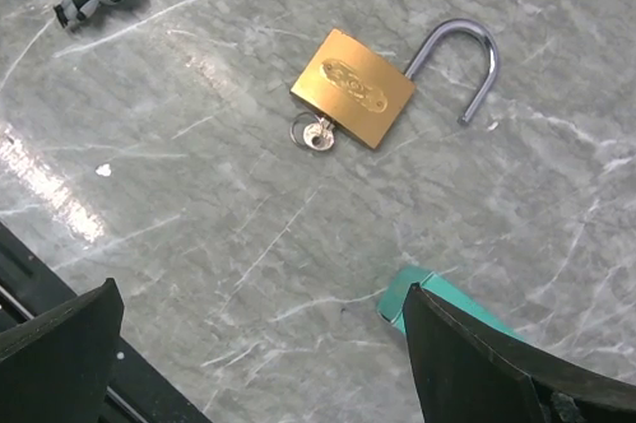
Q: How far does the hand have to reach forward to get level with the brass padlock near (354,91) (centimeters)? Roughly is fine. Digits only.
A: 20
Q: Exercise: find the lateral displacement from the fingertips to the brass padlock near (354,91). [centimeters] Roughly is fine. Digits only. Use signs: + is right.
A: 5
